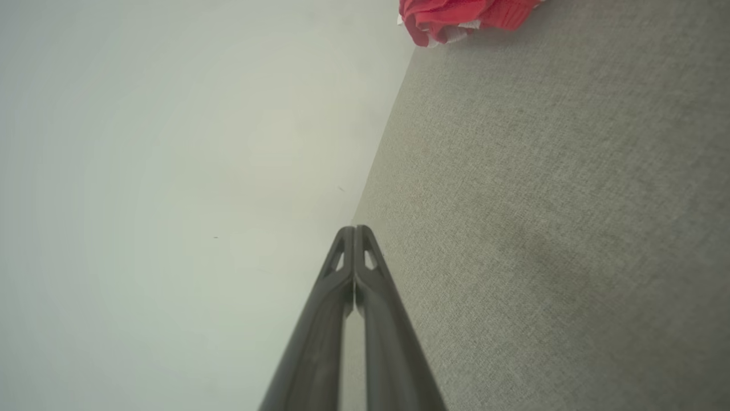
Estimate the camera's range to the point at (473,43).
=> 21.7 cm
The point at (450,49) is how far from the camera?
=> 25.3 cm
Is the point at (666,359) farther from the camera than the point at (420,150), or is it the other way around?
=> the point at (420,150)
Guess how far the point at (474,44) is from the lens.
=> 21.5 cm
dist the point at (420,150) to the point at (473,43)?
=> 9.4 cm
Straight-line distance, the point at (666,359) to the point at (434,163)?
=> 16.8 cm
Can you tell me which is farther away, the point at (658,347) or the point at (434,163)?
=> the point at (434,163)
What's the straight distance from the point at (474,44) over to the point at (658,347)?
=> 21.6 cm
